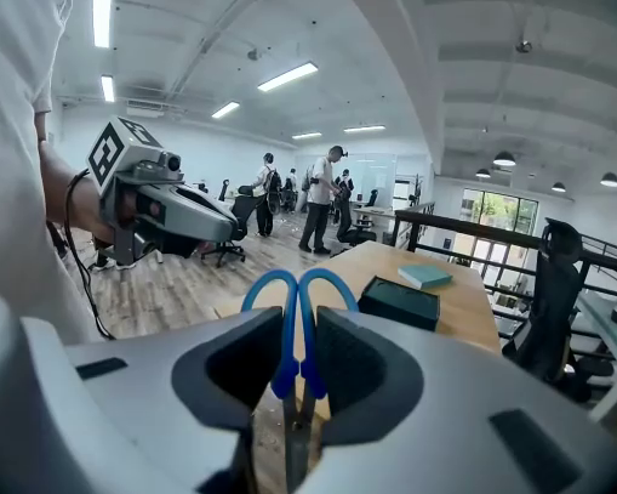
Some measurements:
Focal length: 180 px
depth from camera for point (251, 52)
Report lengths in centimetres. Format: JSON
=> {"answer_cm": 145}
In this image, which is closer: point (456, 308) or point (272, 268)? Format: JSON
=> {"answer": "point (456, 308)"}
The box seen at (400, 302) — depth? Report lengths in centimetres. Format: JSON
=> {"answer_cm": 54}
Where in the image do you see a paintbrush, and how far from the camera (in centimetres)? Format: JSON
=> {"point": null, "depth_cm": null}
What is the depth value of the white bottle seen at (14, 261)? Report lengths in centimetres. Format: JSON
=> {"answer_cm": null}
